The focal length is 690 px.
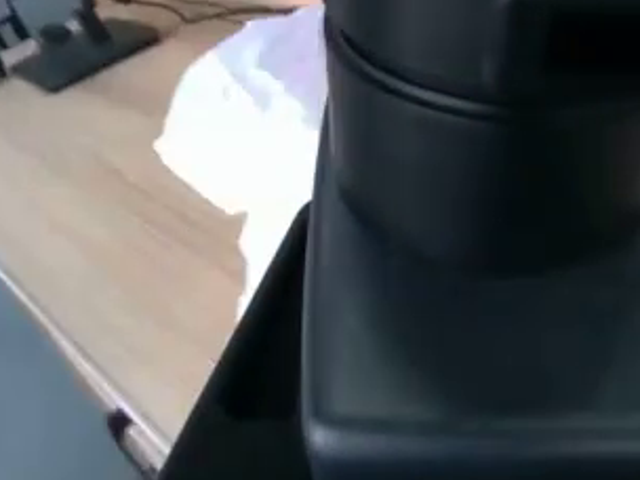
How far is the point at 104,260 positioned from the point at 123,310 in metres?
0.072

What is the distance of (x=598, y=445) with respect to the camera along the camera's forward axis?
57mm

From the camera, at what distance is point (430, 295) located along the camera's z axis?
0.067 meters

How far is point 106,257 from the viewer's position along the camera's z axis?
0.521m

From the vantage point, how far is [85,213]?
0.586m

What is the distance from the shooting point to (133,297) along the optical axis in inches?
18.48

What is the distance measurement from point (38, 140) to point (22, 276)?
0.846 ft

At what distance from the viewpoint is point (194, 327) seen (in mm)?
421

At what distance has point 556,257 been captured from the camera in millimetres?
66

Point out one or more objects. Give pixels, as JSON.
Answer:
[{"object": "bottle", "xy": [516, 177]}]

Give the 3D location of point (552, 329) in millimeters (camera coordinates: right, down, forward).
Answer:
(22, 9, 63)

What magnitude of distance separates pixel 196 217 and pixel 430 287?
0.467 m

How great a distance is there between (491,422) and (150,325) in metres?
0.398

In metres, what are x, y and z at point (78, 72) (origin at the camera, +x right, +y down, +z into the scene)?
(-0.289, -0.204, 0.883)

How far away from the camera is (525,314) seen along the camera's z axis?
0.065m
